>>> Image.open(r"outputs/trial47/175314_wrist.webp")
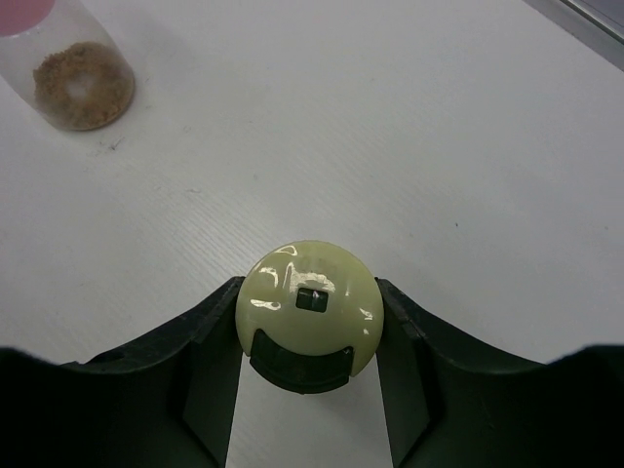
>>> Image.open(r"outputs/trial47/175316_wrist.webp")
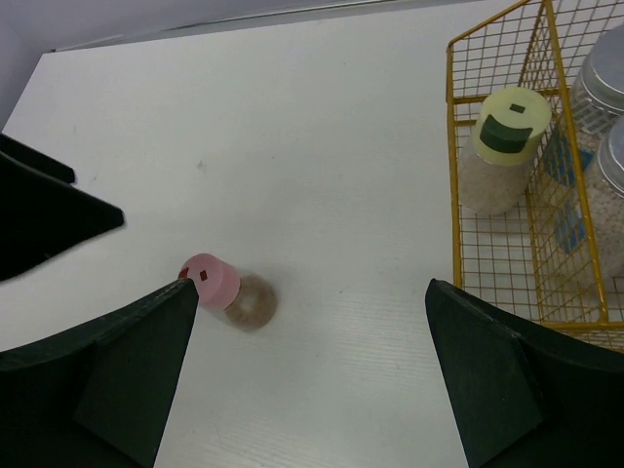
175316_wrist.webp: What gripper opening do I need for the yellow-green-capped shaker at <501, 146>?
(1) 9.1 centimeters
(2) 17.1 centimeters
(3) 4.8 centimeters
(3)
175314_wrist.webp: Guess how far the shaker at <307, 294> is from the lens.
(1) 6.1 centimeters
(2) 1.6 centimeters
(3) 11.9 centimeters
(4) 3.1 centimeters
(3)
